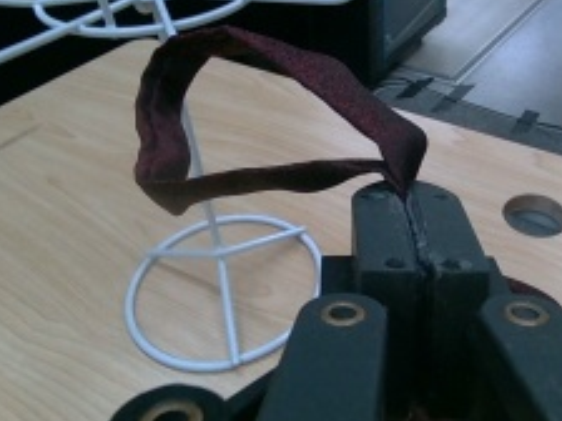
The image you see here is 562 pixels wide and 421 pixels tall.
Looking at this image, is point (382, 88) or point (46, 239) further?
point (382, 88)

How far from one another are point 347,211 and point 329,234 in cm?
2.8

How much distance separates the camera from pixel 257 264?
40.0cm

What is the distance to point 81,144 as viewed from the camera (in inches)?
21.76

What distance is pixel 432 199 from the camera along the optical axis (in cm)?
10.4

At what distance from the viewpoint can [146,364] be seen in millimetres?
351

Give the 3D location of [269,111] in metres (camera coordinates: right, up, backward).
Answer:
(-0.009, 0.100, -0.554)

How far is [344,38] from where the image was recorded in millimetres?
1698

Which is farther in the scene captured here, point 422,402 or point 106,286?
point 106,286

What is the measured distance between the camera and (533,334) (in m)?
0.064

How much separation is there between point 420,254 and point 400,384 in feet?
0.067

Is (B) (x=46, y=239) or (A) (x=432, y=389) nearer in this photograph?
(A) (x=432, y=389)

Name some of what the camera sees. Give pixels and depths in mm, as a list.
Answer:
- strap [242,119]: 550 mm

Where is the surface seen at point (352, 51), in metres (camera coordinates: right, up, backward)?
(0.232, 0.508, -1.714)

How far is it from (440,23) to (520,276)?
2.082m

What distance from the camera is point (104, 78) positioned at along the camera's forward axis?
0.652 m

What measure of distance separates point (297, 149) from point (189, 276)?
163 mm

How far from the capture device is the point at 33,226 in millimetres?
467
